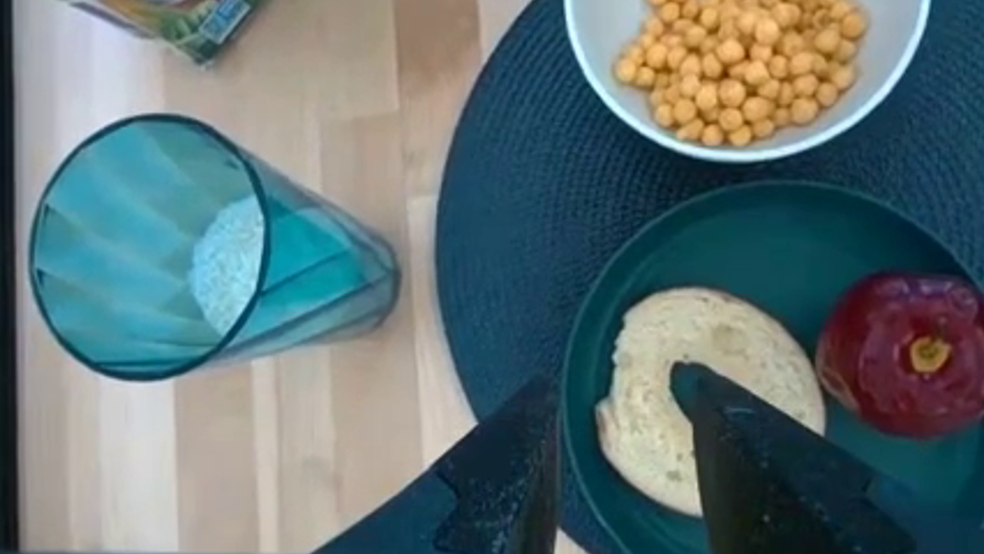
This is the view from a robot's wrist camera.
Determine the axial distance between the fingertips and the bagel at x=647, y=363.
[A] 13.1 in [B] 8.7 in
B
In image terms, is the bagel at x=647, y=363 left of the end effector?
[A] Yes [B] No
B
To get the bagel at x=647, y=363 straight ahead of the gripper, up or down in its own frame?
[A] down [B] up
A
